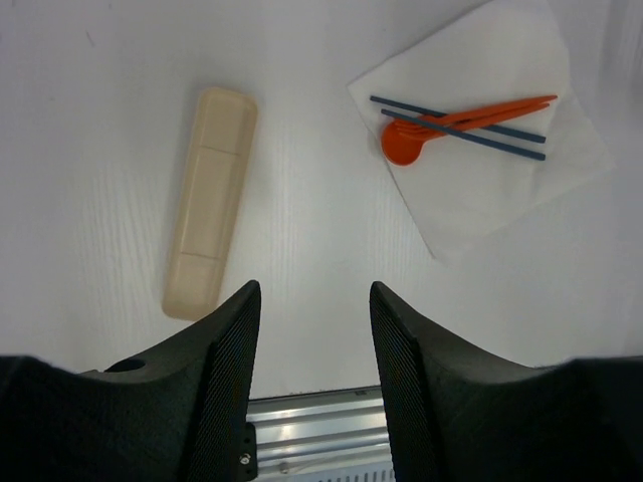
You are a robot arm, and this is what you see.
The surface at 345,106 vs the surface at 458,322, which is nearer the lens?

The surface at 345,106

camera distance: the napkin located at 503,201 less than the surface at 86,171? Yes or no?

No

Estimate the camera's range to the surface at 272,306. [cm] A rough figure will do.

39 centimeters

checking depth order, the surface at 557,283 or the surface at 4,292 nearer the camera?

The surface at 4,292

What's the range from the camera to the surface at 276,410? [cm] A rough figure will do.

42 centimeters

